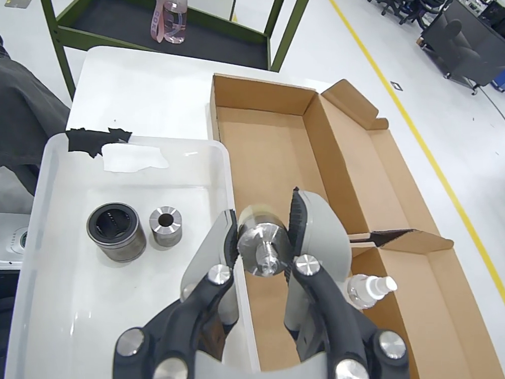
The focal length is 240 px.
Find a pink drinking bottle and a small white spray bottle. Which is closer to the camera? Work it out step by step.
Pink drinking bottle: pixel (171, 4), depth: about 71.1 cm
Small white spray bottle: pixel (367, 288), depth: about 26.6 cm
Compare the depths: 26.6 < 71.1
Closer: small white spray bottle
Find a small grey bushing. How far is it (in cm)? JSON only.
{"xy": [166, 226], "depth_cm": 31.1}
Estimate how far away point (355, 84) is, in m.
1.929
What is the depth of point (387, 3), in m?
3.146
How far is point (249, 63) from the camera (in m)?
0.870
